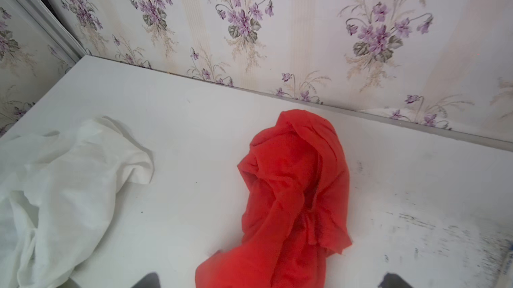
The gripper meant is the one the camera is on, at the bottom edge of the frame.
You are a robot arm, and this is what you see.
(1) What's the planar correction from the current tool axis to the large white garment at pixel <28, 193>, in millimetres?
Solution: 367 millimetres to the left and 119 millimetres down
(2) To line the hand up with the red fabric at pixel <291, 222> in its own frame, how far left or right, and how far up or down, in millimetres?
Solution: 25 millimetres to the right and 73 millimetres down
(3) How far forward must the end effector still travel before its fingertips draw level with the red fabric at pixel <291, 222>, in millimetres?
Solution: About 117 millimetres
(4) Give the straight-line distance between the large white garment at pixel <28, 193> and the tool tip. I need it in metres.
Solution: About 0.449 metres
